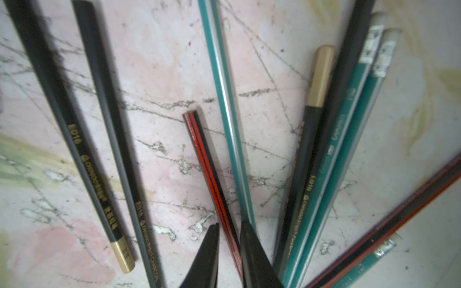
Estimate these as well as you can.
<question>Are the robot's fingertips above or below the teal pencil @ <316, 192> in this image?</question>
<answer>Below.</answer>
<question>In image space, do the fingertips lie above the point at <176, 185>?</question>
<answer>No.</answer>
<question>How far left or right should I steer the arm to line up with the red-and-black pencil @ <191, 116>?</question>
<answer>Left by 1.9 cm.</answer>
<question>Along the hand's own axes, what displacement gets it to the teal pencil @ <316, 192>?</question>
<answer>Right by 4.9 cm, up by 2.2 cm, forward by 0.7 cm.</answer>
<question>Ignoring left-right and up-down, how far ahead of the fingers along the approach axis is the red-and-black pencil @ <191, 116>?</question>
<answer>1.3 cm.</answer>
